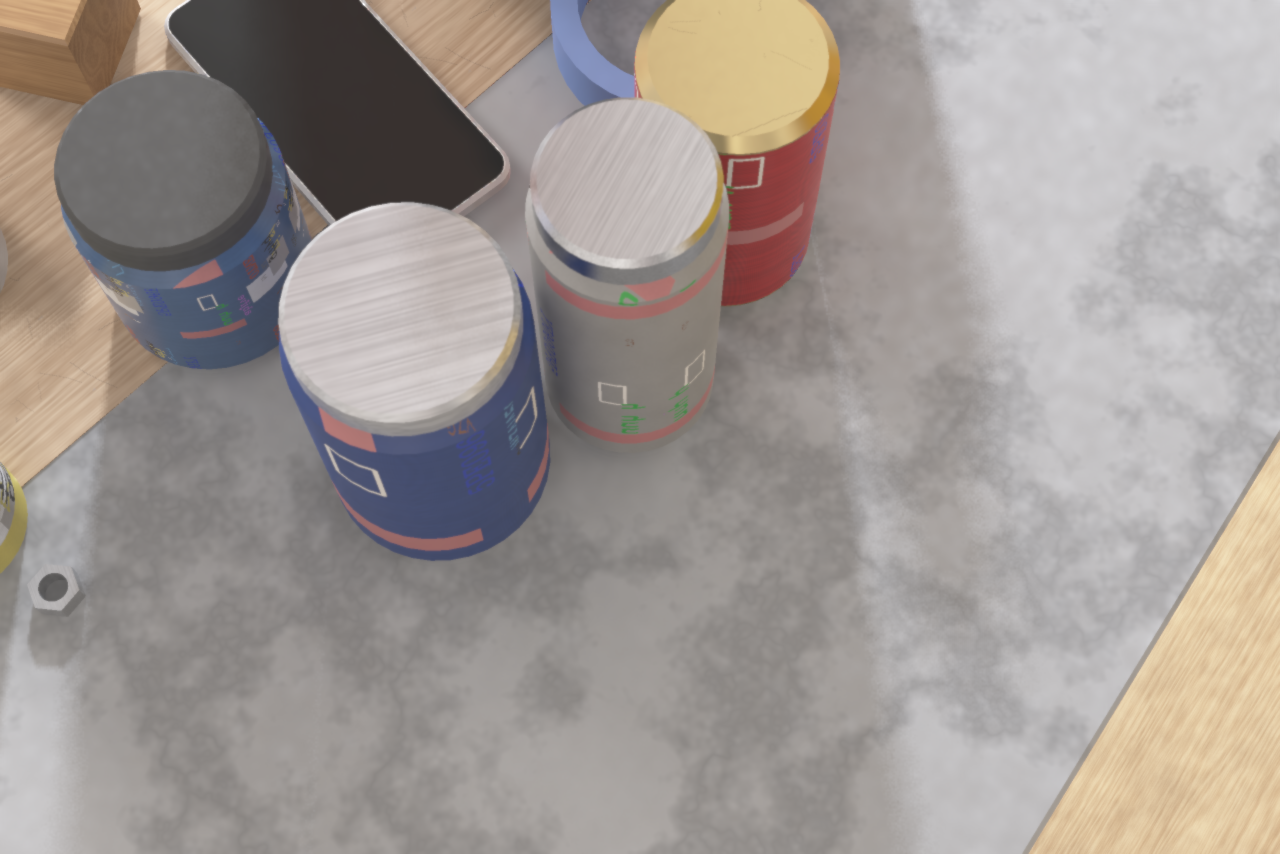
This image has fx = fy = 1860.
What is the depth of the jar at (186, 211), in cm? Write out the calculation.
Physical size: about 11.0 cm
Opposite edges: (108, 87), (272, 348)
Apparent size = sqrt((272 - 108)^2 + (348 - 87)^2) = 308 px
Depth = focal length * physical size / apparent size = 1860 * 11.0 / 308 = 66.4 cm
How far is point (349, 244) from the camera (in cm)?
55.7
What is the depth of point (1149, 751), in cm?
156.0
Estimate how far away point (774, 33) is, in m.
0.597
